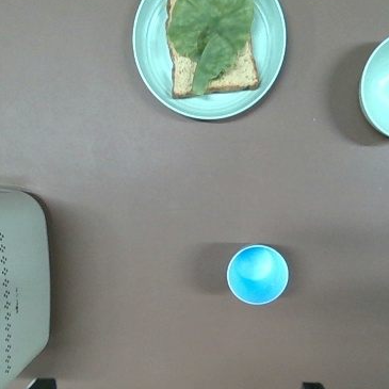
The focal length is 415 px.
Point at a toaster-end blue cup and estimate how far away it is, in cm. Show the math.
Position in the image: (259, 274)
Opposite edges: (235, 296), (279, 252)
Size in the image = √((279 − 235)² + (296 − 252)²) = 62 px
True size ≈ 8.2 cm
Distance = focal length × true size ÷ size in the image = 415 × 8.2 ÷ 62 = 54.9 cm
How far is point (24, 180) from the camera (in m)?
0.592
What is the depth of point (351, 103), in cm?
56.4
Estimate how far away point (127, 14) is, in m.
0.551
